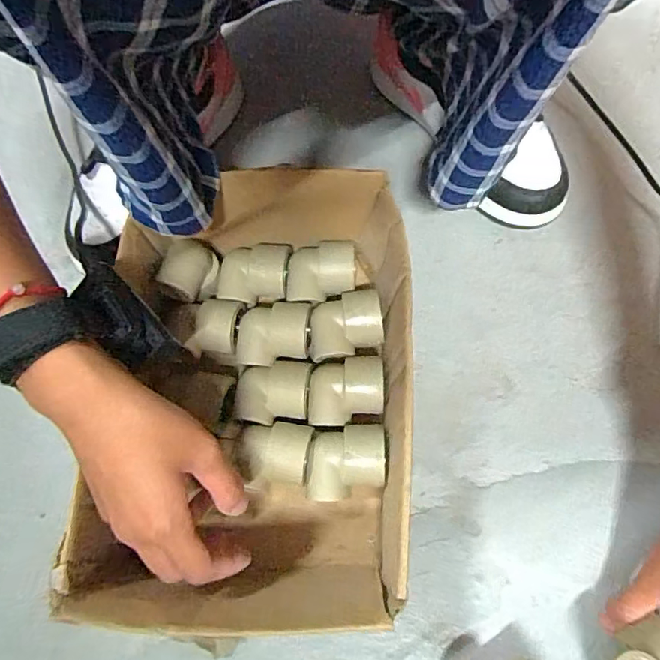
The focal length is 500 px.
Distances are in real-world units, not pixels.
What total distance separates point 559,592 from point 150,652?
0.30 m

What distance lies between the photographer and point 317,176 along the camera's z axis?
37.4cm

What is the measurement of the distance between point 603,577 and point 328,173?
35.5cm

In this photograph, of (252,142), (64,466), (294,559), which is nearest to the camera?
(294,559)

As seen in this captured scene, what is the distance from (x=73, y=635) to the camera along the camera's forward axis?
36.2 cm

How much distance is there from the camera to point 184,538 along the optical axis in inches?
10.77

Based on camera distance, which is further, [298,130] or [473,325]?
[298,130]

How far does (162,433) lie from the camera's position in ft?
0.89

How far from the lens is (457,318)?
437mm

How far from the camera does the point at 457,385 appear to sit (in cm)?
41.7

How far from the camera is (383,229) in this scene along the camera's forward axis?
0.38m

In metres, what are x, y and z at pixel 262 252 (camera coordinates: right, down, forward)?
(-0.055, -0.063, 0.408)

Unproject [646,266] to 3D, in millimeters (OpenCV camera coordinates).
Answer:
(283, -57, 449)

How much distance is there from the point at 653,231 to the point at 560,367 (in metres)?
0.17

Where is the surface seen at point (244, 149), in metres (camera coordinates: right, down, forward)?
(-0.086, -0.182, 0.505)

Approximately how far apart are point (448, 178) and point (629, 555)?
303 millimetres

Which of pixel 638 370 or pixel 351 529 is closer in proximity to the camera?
pixel 351 529

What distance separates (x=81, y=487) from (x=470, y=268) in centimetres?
35.0

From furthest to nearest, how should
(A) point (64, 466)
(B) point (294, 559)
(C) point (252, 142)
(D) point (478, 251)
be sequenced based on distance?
(C) point (252, 142), (D) point (478, 251), (A) point (64, 466), (B) point (294, 559)

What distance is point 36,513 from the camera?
15.73 inches

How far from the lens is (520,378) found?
417 mm

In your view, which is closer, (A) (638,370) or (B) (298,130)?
(A) (638,370)
